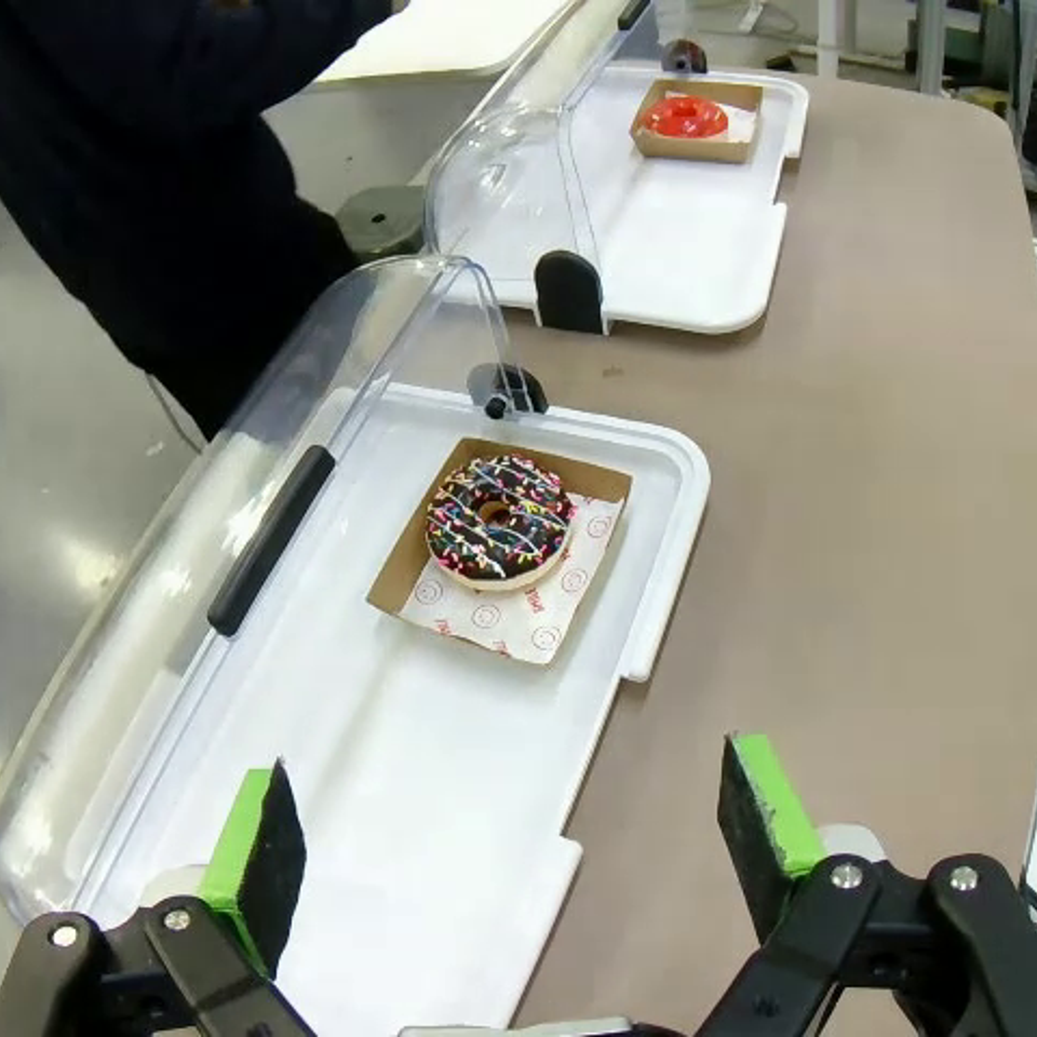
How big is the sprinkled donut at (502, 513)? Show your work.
True span ~ 9.1 cm
Edge pixels: (467, 585), (529, 461)
Span in pixels = sqrt((529 - 467)**2 + (585 - 461)**2) = 139 px
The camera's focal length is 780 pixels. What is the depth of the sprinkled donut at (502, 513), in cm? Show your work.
Distance = focal length * true span / span in pixels = 780 * 9.1 / 139 = 51.1 cm
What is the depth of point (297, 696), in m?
0.492
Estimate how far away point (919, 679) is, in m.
0.421
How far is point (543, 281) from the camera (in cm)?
60.3
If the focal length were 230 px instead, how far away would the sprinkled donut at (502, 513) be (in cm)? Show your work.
Distance = focal length * true span / span in pixels = 230 * 9.1 / 139 = 15.1 cm
